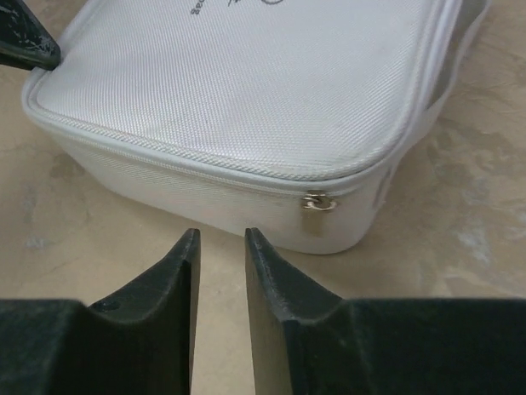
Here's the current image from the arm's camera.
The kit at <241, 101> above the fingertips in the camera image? yes
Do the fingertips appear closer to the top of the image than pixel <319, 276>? yes
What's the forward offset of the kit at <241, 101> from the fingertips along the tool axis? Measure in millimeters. approx. 64 mm
